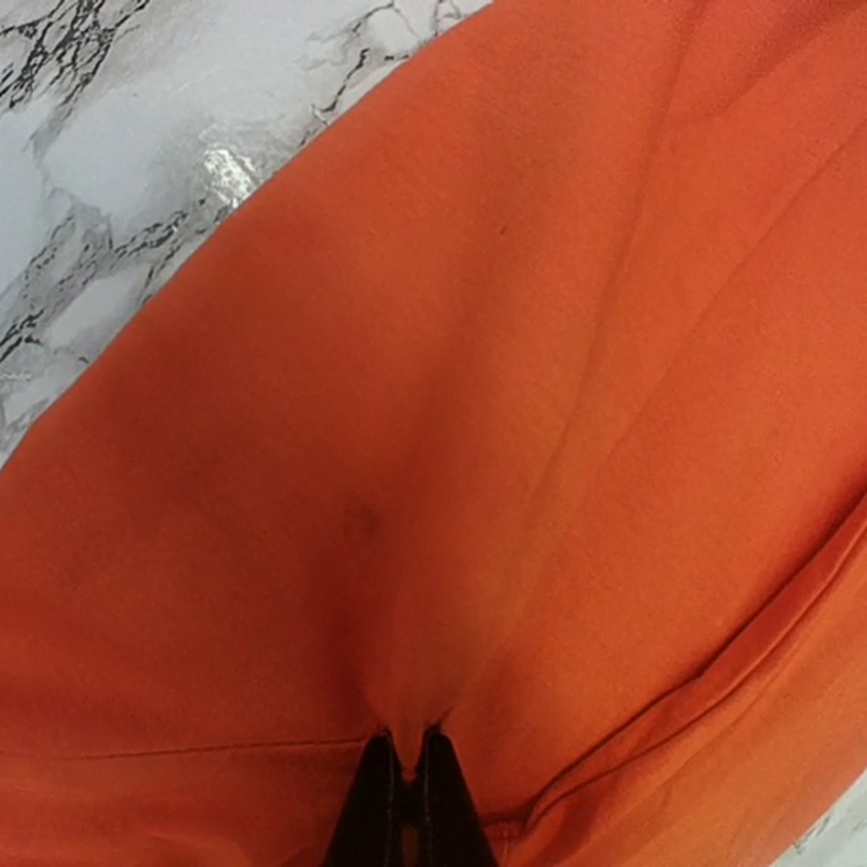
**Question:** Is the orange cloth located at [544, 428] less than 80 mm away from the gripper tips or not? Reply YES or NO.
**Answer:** YES

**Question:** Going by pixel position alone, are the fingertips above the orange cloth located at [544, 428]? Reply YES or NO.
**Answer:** NO

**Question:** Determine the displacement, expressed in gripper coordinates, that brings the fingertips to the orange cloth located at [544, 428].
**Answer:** right: 25 mm, up: 43 mm, forward: 40 mm

